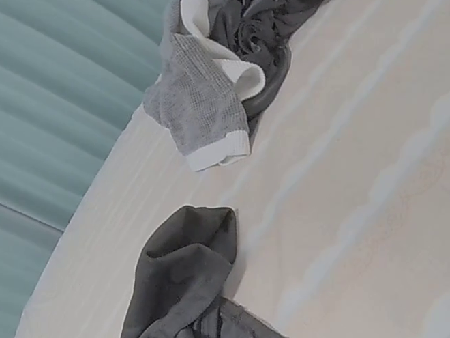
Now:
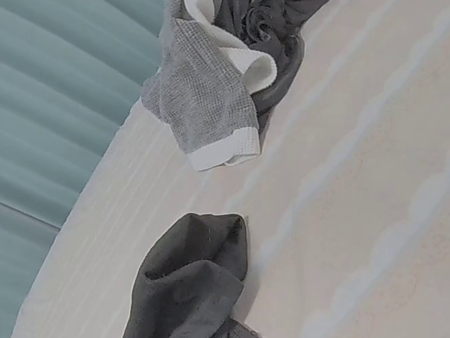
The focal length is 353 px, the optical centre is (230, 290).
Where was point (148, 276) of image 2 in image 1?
[149, 255]
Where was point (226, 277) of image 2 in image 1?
[217, 259]
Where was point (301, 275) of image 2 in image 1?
[281, 255]
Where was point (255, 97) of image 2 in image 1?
[245, 104]
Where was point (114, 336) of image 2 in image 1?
[118, 320]
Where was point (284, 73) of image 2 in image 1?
[272, 81]
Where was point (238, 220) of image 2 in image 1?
[229, 212]
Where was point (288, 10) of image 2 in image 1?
[277, 23]
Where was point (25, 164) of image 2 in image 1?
[28, 167]
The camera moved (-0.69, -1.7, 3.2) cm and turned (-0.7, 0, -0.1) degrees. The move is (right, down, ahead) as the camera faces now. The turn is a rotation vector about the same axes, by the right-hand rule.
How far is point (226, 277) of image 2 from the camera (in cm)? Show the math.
In image 1: (217, 259)
Lens distortion: small
With the camera's turn undone = (217, 259) rotated by (0.7, 0, 0.1) degrees = (217, 255)
Shift in y = 255 − 277 = -22 px
Pixels from centre = 255 − 290 = -35 px
Depth = (focal length × move down − pixels from centre × move ahead) / shift = (353 × (-1.7) − (-35) × 3.2) / (-22) = (-600.1 − (-112)) / (-22) = -488.1 / (-22) = 22.2 cm
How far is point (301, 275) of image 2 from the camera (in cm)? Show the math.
In image 1: (281, 255)
Lens distortion: small
With the camera's turn undone = (281, 255) rotated by (0.7, 0, 0.1) degrees = (281, 251)
Shift in y = 251 − 275 = -24 px
Pixels from centre = 251 − 290 = -39 px
Depth = (focal length × move down − pixels from centre × move ahead) / shift = (353 × (-1.7) − (-39) × 3.2) / (-24) = (-600.1 − (-124.8)) / (-24) = -475.3 / (-24) = 19.8 cm
